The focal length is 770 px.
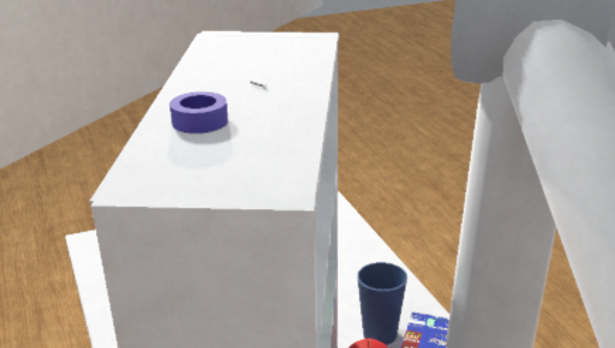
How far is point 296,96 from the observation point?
740 mm

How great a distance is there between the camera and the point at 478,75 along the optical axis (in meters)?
0.632

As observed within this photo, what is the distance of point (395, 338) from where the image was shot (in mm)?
1142

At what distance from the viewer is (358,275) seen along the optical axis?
111.2cm

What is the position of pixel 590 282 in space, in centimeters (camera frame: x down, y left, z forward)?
(6.7, -17.6, 47.3)

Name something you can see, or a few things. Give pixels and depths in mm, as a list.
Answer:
- cup (381,303): 1089 mm

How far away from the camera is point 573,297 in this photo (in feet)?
8.611

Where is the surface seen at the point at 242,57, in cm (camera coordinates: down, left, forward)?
(-12.4, 6.9, 84.4)

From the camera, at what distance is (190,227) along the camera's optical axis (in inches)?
22.06

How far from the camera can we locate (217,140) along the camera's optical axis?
65.5 cm

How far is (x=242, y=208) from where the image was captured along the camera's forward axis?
21.68 inches
